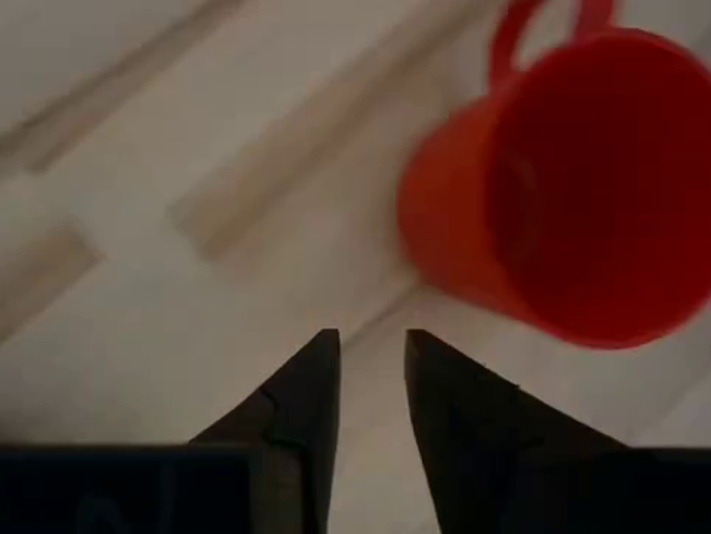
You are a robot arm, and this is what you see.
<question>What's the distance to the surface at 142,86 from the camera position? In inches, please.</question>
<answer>7.4</answer>
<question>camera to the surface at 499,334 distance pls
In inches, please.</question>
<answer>9.0</answer>
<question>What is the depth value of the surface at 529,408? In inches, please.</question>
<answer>2.7</answer>
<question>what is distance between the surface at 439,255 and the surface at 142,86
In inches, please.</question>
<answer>5.3</answer>
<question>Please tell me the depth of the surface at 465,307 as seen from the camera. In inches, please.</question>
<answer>8.8</answer>
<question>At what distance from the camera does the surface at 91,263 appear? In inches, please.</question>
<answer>7.4</answer>
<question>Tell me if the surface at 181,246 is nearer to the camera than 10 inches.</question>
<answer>Yes</answer>
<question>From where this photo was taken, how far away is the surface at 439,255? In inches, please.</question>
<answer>6.9</answer>
